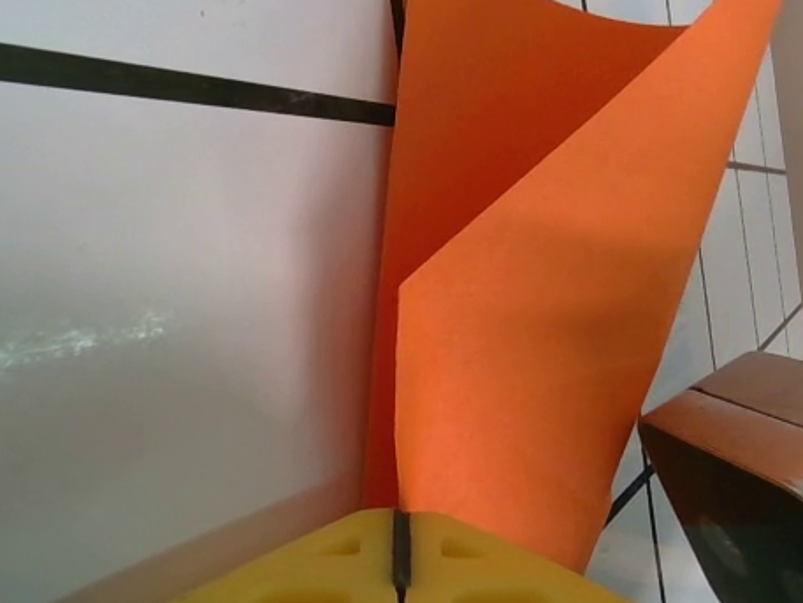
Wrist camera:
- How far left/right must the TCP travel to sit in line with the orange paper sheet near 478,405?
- 0.012 m to the right.
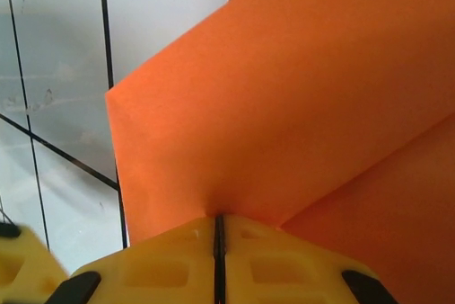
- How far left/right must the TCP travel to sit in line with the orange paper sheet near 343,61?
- 0.023 m to the right.
